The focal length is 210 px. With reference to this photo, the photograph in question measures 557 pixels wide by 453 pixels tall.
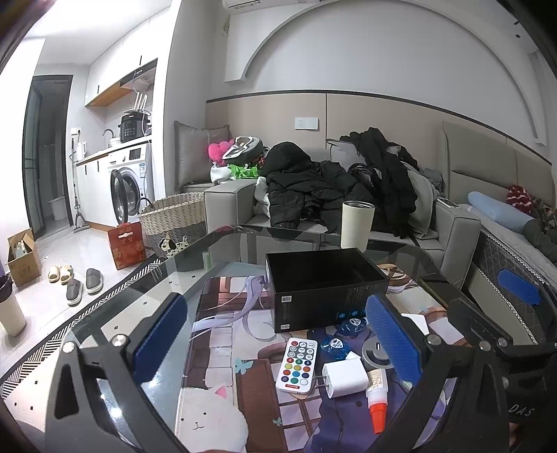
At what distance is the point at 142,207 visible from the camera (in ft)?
4.474

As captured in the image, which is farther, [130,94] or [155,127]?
[130,94]

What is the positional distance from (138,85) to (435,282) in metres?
2.568

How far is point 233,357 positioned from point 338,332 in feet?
0.504

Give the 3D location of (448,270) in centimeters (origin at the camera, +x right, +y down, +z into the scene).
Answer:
(81.2, 18.5, 76.3)

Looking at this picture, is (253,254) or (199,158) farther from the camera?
(199,158)

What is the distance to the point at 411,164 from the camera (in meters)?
1.216

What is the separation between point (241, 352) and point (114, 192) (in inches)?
69.52

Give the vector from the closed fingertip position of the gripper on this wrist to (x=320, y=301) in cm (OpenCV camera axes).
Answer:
(5.8, 5.8, 14.0)

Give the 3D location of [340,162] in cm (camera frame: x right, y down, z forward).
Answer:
(36.8, -39.8, 115.0)

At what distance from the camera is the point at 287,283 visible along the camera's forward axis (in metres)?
0.380

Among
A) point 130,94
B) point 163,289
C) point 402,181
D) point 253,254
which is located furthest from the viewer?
point 130,94

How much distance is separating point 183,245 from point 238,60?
1.528 m

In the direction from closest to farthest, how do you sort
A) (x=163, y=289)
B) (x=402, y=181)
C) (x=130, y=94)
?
(x=163, y=289) < (x=402, y=181) < (x=130, y=94)

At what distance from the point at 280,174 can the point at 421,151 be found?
1082mm

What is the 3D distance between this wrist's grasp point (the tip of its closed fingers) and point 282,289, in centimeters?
25.2

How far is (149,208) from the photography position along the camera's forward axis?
3.935ft

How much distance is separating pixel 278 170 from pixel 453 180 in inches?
48.19

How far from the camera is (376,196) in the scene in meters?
0.919

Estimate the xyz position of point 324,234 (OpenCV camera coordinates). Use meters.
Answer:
(0.151, 0.009, 0.676)

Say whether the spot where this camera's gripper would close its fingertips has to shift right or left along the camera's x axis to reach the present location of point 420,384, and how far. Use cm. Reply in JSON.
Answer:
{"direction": "right", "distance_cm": 4.4}

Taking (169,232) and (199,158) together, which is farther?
(199,158)

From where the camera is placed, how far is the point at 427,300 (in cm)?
32.7

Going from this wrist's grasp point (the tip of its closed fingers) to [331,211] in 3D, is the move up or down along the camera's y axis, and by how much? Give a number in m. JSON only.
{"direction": "up", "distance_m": 0.129}

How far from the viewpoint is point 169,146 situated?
1280 mm

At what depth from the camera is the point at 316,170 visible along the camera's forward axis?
1.205 m

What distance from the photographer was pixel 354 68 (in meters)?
1.201
